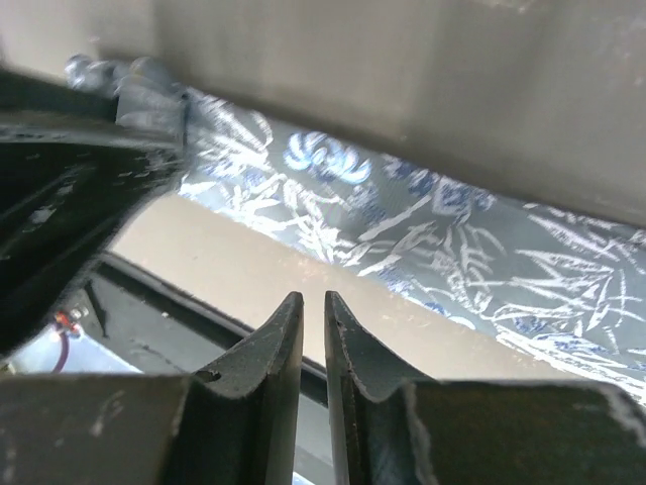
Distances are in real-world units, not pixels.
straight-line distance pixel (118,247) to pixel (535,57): 25.5 cm
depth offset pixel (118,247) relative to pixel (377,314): 8.6 cm
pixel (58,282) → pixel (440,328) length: 13.6 cm
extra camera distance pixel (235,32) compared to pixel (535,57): 3.5 cm
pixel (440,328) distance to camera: 16.2 cm
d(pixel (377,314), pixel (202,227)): 9.8 cm
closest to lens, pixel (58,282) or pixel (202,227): pixel (58,282)
